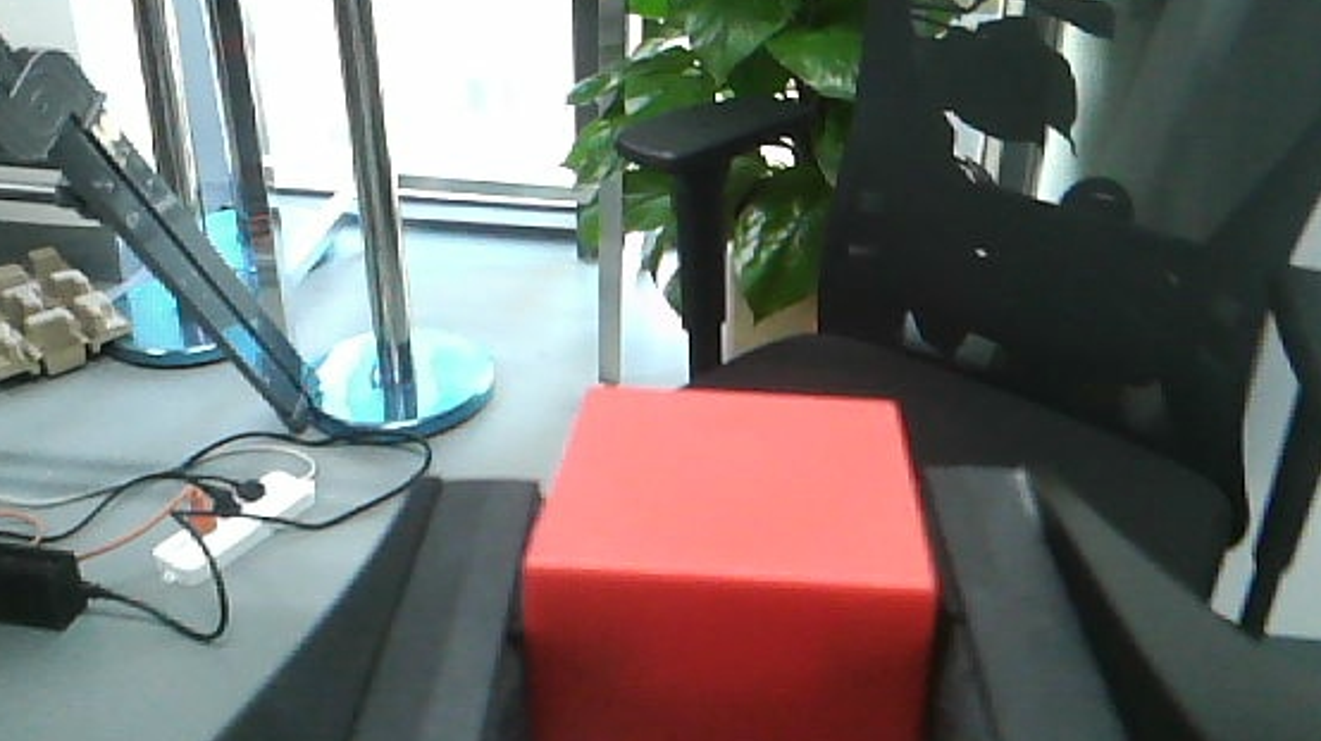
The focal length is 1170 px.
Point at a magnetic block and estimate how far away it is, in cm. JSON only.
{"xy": [735, 615], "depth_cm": 8.6}
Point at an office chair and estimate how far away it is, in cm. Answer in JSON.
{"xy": [1095, 175], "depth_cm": 110.9}
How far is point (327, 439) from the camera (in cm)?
178.8
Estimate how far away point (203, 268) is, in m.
1.475
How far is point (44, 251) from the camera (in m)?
2.146
